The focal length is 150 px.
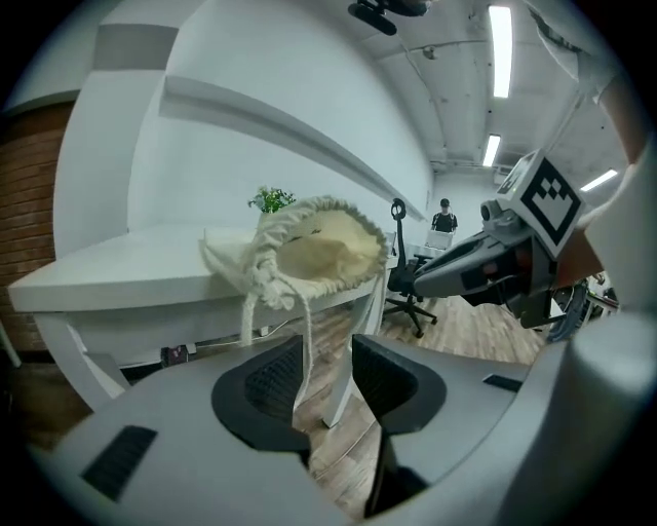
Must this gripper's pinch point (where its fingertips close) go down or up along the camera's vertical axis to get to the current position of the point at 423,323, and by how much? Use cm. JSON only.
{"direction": "down", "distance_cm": 68.0}

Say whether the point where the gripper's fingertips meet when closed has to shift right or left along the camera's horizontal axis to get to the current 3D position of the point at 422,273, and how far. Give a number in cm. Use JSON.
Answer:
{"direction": "right", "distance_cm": 11.2}

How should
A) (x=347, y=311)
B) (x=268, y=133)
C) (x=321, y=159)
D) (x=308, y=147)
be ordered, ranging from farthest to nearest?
(x=347, y=311)
(x=321, y=159)
(x=308, y=147)
(x=268, y=133)

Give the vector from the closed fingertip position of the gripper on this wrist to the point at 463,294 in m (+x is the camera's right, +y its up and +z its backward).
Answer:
(0.127, 0.018, -0.014)

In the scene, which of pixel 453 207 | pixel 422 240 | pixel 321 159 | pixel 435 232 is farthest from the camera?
pixel 422 240

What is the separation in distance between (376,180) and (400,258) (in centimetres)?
109.0

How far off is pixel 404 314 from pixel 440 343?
514 mm

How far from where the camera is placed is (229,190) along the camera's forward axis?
0.77 meters

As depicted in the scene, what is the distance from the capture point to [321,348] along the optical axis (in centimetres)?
105.7

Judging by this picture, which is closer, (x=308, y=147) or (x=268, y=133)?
(x=268, y=133)

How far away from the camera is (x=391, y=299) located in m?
1.76

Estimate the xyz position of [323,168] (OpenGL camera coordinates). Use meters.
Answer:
(-0.037, 0.783, -1.240)

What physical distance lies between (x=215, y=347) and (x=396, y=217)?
186.7 centimetres

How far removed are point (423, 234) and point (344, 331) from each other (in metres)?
4.46

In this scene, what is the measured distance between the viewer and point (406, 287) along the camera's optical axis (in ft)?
4.55

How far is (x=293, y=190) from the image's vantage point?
1.08 metres

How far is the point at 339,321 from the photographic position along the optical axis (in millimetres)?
1409

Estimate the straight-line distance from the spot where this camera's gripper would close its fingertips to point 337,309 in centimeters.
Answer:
155.1

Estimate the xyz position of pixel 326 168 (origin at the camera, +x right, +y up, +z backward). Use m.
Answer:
(-0.010, 0.798, -1.264)

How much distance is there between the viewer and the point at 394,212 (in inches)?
59.09

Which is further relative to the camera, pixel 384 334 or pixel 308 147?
pixel 384 334

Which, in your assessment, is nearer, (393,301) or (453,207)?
(393,301)

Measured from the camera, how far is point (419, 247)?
220.6 centimetres

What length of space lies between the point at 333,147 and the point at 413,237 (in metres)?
3.24

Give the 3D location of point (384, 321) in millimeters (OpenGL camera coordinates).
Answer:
(588, -649, -1507)

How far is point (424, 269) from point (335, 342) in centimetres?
115.8

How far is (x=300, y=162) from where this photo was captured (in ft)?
3.48
